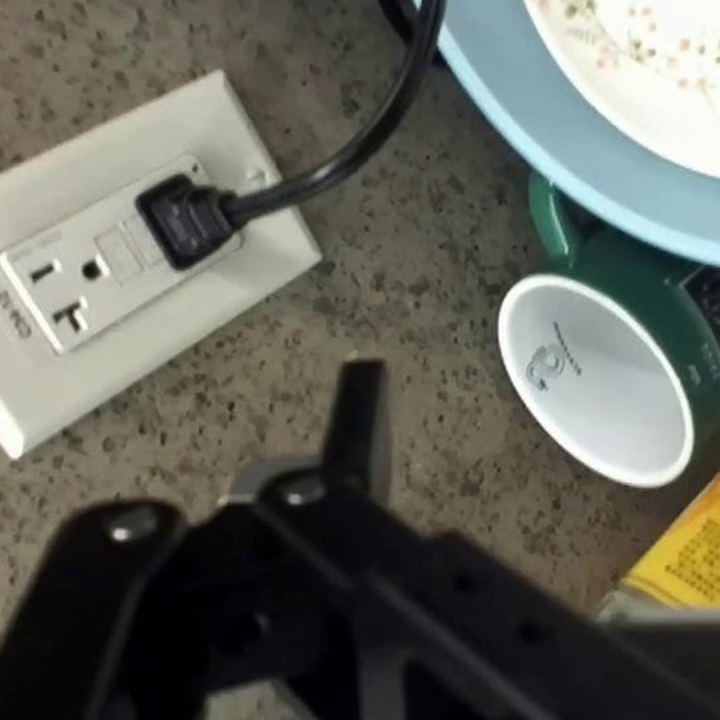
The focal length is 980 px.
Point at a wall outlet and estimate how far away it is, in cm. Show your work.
Position in the image: (53, 305)
Opposite edges: (42, 154), (161, 365)
Size in the image = sqrt((161 - 42)^2 + (365 - 154)^2) = 242 px
Actual size: about 6.9 cm
Distance = focal length * actual size / size in the image = 980 * 6.9 / 242 = 27.9 cm
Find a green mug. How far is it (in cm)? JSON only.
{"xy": [651, 341], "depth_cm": 31.6}
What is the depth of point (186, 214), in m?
0.278
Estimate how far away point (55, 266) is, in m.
0.276
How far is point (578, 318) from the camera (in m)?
0.371
